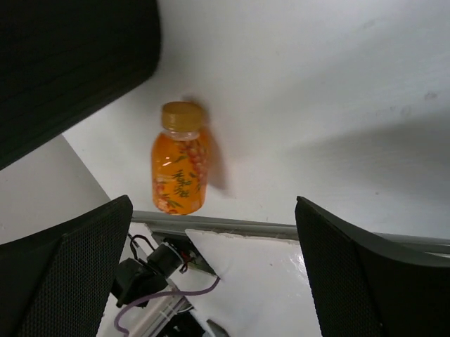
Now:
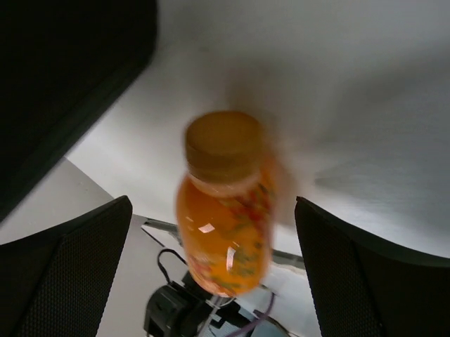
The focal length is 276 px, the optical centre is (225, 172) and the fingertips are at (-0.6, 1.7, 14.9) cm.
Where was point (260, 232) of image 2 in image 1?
[193, 166]
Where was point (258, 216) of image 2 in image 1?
[192, 155]
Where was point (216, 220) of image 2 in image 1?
[171, 153]
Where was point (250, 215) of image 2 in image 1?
[188, 153]
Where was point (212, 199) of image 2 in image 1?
[171, 142]
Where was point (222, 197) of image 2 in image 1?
[176, 140]
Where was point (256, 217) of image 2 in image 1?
[191, 155]
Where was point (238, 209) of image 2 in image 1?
[182, 148]
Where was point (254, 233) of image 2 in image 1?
[189, 166]
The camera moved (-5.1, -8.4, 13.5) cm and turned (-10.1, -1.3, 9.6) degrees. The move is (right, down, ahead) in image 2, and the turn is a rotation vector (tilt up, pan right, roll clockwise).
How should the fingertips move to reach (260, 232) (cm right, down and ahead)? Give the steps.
Same point in image 1: (193, 166)
Lens distortion: small
With the camera's turn undone = (193, 166) rotated by (10.1, 1.3, -9.6) degrees = (194, 122)
Shift in y = 122 − 232 = -110 px
Pixels from centre = 122 − 172 = -50 px
Depth = (focal length × move down − pixels from centre × move ahead) ÷ shift = (276 × (-8.4) − (-50) × 13.5) ÷ (-110) = (-2318.4 − (-675)) ÷ (-110) = -1643.4 ÷ (-110) = 14.9 cm
Right of the camera = (x − centre x) × depth ÷ focal length = (260 − 225) × 14.9 ÷ 276 = 1.9 cm
Down from the camera = (y − centre y) × depth ÷ focal length = (232 − 172) × 14.9 ÷ 276 = 3.2 cm
From the fingertips = (right, down, depth) − fingertips = (1.9, 3.2, 14.9) − (-0.6, 1.7, 14.9) = (2.5, 1.5, 0.0) cm
Would closing now pinch that exact spot? maybe
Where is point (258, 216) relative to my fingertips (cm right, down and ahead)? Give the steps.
Same point in image 1: (192, 155)
Lens distortion: small
With the camera's turn undone = (192, 155) rotated by (10.1, 1.3, -9.6) degrees = (191, 111)
Shift in y = 111 − 216 = -105 px
Pixels from centre = 111 − 172 = -61 px
Depth = (focal length × move down − pixels from centre × move ahead) ÷ shift = (276 × (-8.4) − (-61) × 13.5) ÷ (-105) = (-2318.4 − (-823.5)) ÷ (-105) = -1494.9 ÷ (-105) = 14.2 cm
Right of the camera = (x − centre x) × depth ÷ focal length = (258 − 225) × 14.2 ÷ 276 = 1.7 cm
Down from the camera = (y − centre y) × depth ÷ focal length = (216 − 172) × 14.2 ÷ 276 = 2.3 cm
From the fingertips = (right, down, depth) − fingertips = (1.7, 2.3, 14.2) − (-0.6, 1.7, 14.9) = (2.3, 0.6, -0.7) cm
Would closing now pinch that exact spot? maybe
